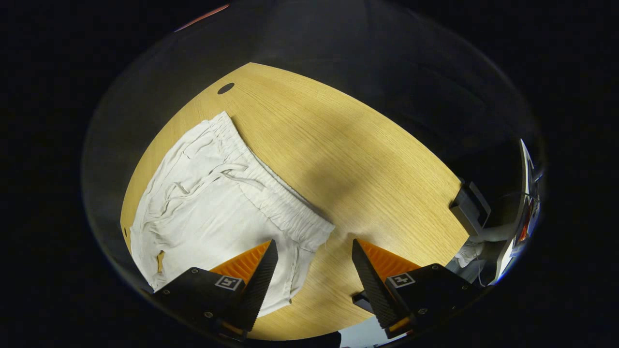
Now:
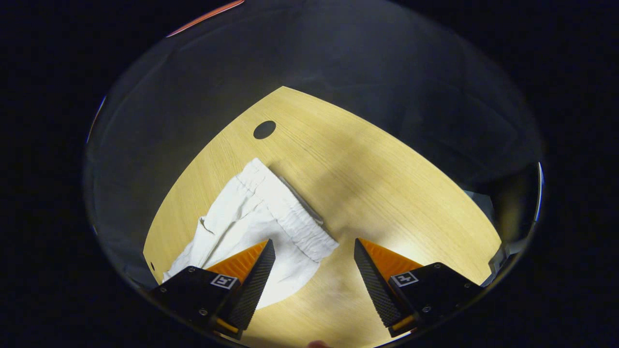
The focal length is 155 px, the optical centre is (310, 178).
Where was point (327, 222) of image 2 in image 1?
[247, 129]
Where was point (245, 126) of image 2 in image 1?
[216, 88]
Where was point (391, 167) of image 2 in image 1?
[304, 96]
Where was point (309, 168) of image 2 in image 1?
[246, 102]
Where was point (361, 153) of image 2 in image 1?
[284, 90]
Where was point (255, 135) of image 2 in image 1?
[218, 92]
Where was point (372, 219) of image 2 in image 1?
[278, 125]
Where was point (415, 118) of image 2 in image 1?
[373, 90]
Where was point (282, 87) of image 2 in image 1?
[250, 63]
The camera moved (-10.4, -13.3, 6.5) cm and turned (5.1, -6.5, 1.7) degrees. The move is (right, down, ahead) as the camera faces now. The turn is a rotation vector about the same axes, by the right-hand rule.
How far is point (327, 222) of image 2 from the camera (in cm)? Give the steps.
In image 1: (247, 129)
Lens distortion: too large to triangulate
Depth ~ 18.9 cm
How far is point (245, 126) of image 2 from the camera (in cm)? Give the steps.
In image 1: (216, 88)
Lens distortion: too large to triangulate
Depth ~ 32.3 cm
